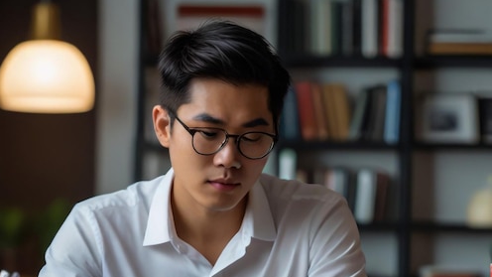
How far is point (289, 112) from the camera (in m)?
4.852
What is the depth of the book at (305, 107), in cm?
486.7
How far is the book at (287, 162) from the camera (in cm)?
485.2
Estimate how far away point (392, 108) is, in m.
4.836
